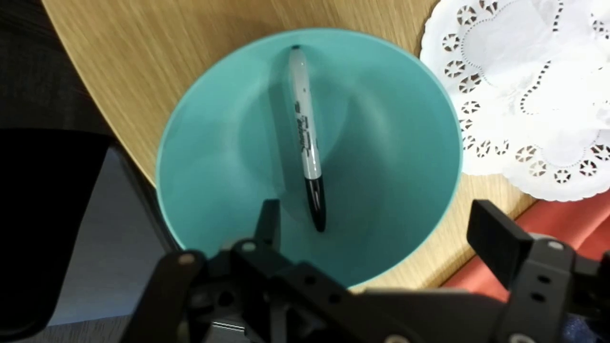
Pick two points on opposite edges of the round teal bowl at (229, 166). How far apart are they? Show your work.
True size ≈ 15.9 cm
Opposite edges: (169, 120), (457, 182)
Size in pixels = sqrt((457 - 169)^2 + (182 - 120)^2) = 295 px
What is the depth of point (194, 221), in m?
0.210
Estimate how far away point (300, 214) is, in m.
0.266
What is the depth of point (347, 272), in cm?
23.9
